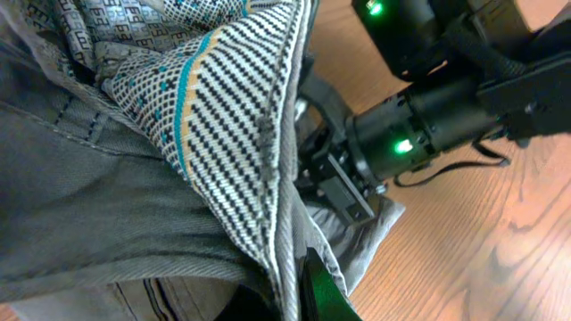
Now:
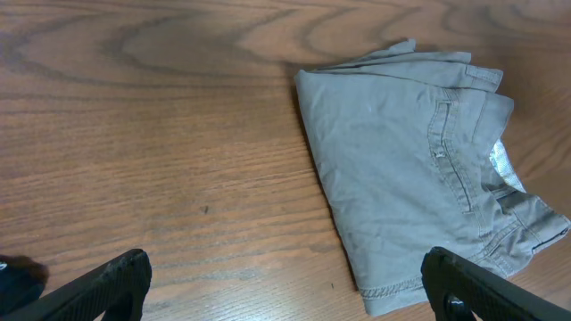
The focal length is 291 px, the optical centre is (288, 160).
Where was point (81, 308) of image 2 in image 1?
on the gripper
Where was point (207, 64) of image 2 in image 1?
out of view
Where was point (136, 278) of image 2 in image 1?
on the gripper
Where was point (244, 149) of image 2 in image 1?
out of view
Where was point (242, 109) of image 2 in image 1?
out of view
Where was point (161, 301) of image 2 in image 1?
out of view
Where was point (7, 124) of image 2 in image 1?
out of view
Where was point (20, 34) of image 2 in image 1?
out of view
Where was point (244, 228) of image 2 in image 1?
out of view
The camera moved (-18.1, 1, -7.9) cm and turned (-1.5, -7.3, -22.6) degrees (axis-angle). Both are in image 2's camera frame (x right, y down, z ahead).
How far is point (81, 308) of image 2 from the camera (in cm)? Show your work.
Same point in image 1: it moves with the camera, so can't triangulate
Depth by eye ≈ 6.5 cm
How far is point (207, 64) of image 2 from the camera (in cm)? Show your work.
Same point in image 1: out of view, so can't triangulate
Depth by eye ≈ 30.8 cm
